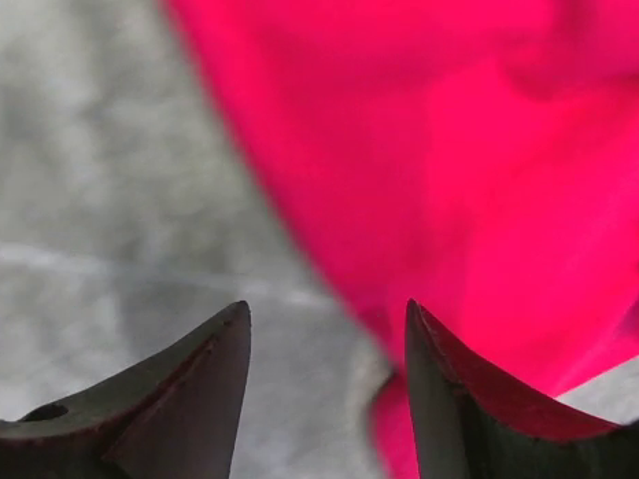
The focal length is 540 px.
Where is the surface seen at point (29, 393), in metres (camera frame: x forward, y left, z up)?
(0.148, 0.078, -0.042)

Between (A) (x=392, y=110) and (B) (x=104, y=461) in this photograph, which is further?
(A) (x=392, y=110)

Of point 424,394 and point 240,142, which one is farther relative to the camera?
point 240,142

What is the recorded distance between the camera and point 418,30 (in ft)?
0.448

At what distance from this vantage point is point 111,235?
0.136 meters

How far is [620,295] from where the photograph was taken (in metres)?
0.194

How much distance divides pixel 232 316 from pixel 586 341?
13.8 cm

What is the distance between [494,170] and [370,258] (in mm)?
46

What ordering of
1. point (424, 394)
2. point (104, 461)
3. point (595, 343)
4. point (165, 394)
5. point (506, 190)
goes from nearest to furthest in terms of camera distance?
point (104, 461), point (165, 394), point (424, 394), point (506, 190), point (595, 343)

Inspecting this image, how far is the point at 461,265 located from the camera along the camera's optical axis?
171 millimetres

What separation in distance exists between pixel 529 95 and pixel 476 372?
9.6 cm

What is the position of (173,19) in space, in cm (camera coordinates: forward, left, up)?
(11.9, 3.2, 4.8)

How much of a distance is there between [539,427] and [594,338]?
0.154 m

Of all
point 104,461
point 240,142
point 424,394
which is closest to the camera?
point 104,461

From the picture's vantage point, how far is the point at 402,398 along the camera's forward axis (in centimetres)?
19.1

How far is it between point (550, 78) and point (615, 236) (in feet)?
0.213

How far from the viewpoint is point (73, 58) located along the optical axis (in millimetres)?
117

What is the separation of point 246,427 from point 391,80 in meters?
0.119

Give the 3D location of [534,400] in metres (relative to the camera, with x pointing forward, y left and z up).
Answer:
(0.081, -0.033, -0.025)

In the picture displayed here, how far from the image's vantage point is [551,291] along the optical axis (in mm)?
186

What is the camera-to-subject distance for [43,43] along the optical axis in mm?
114

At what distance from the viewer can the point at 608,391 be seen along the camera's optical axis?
0.244 metres

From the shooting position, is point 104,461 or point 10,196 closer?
point 104,461
